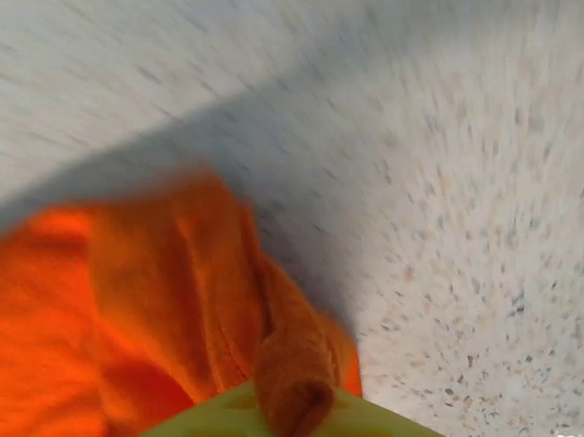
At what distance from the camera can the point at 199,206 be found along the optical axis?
0.619 ft

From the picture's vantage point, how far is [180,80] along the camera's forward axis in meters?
0.189

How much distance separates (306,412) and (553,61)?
0.514 ft

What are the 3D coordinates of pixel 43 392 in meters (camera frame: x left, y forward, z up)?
(0.117, 0.214, -0.082)

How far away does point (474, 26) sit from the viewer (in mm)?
171

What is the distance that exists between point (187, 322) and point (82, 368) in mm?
66

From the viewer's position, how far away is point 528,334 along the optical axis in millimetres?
181

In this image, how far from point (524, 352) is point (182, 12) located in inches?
7.44

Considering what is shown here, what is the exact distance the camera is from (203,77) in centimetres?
18.7

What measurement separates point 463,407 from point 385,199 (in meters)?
0.091

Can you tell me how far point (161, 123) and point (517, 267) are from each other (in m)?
0.151

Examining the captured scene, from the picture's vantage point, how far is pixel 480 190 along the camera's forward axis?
0.177 metres

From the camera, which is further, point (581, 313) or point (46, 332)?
point (46, 332)

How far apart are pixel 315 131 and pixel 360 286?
6.4cm

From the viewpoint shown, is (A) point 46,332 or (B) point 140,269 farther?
(A) point 46,332

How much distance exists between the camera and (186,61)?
0.615ft

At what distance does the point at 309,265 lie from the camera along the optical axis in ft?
0.625

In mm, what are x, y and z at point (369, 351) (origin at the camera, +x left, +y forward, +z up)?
(-32, 191, -55)

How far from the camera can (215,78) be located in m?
0.187

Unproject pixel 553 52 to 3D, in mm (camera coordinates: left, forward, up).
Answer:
(-92, 168, 59)

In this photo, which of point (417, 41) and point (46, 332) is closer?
point (417, 41)
